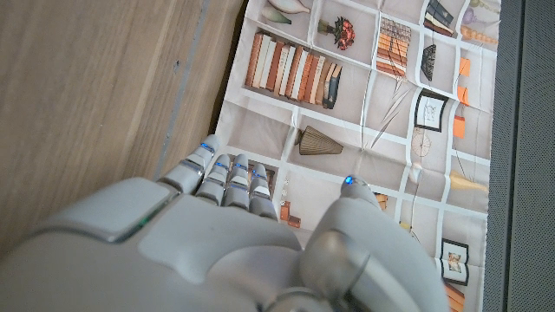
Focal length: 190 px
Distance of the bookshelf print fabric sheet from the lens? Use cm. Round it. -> Roughly 57 centimeters
